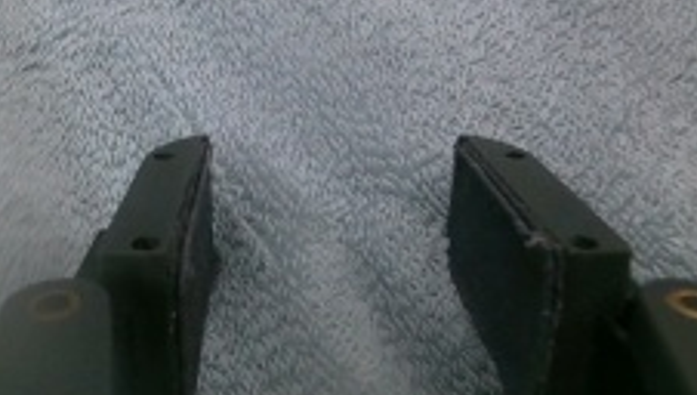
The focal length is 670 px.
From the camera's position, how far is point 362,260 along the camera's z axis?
101mm

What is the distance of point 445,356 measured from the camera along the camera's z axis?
0.099m

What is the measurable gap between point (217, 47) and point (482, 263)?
0.066 m

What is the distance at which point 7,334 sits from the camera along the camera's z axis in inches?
2.43

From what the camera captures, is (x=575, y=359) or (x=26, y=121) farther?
(x=26, y=121)

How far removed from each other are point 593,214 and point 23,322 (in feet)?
0.204

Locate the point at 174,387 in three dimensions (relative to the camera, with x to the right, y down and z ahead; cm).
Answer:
(-1.9, 2.1, 7.3)

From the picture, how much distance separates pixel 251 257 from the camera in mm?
106

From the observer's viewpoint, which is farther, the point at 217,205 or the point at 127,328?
the point at 217,205

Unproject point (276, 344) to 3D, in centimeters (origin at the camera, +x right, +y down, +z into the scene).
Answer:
(-1.1, 2.1, 10.0)

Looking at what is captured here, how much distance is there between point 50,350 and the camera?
2.38 inches

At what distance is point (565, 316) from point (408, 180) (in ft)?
0.129

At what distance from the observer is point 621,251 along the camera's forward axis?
0.072 metres

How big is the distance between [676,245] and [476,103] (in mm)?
40

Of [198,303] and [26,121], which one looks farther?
[26,121]

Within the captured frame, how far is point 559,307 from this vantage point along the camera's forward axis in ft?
0.241

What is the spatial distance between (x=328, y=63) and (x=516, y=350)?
0.207 ft

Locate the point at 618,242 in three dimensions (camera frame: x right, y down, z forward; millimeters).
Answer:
(28, 4, 73)

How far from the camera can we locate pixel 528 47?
128 mm

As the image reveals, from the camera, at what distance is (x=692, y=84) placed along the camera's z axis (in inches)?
6.00
